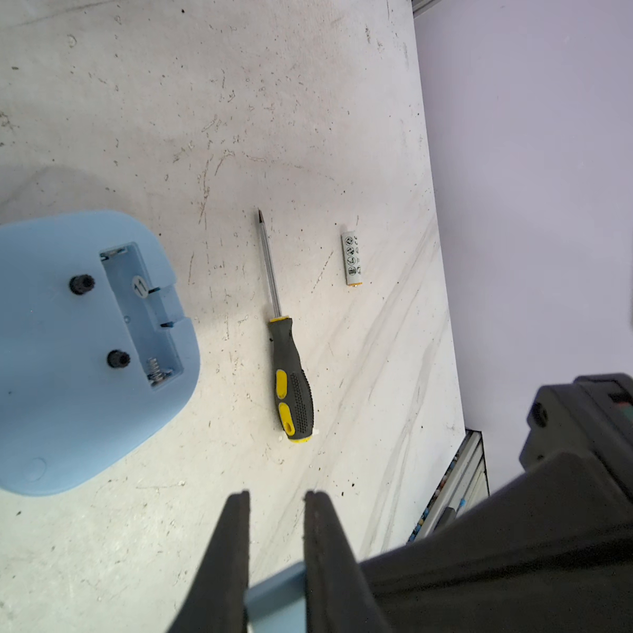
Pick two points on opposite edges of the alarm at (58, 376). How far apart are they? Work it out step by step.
Actual size ≈ 8.7 cm
Edge pixels: (4, 226), (94, 475)
Size in pixels = √((94 - 4)² + (475 - 226)²) = 265 px
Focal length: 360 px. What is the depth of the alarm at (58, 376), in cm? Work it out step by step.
Distance from the camera = focal length · actual size / size in pixels = 360 · 8.7 / 265 = 11.8 cm
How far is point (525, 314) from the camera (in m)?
0.57
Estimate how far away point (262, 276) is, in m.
0.26
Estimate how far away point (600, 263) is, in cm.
51.1
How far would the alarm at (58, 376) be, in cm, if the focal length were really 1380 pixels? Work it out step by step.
Distance from the camera = focal length · actual size / size in pixels = 1380 · 8.7 / 265 = 45.3 cm
